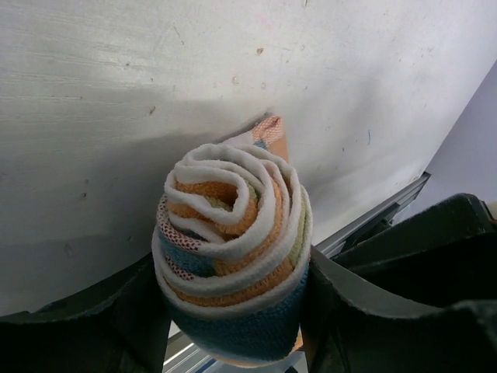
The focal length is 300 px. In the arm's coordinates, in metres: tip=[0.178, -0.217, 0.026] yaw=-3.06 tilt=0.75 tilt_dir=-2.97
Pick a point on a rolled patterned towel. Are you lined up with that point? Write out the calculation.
Rolled patterned towel: at (233, 263)
Spot straight below the gripper: (211, 215)
Error right in the picture ≈ -0.027 m (measured in the arm's xy plane; from this camera angle, the point appears right of the landing spot)
Error up in the picture ≈ 0.046 m (measured in the arm's xy plane; from this camera angle, the point appears below the landing spot)
Picture right, in the arm's axes = (cos(yaw), sin(yaw)) = (cos(-3.06), sin(-3.06)) = (-0.997, -0.082)
Picture up, in the arm's axes = (-sin(yaw), cos(yaw)) = (0.082, -0.997)
Move = error right × picture right + error up × picture up = -0.027 × (-0.997, -0.082) + 0.046 × (0.082, -0.997) = (0.031, -0.044) m
Goal = tip + move = (0.178, -0.217) + (0.031, -0.044) = (0.209, -0.261) m
Length of the move = √(0.031² + (-0.044)²) = 0.054 m
Lined up (within 0.02 m)? 0.054 ≥ 0.02, so no
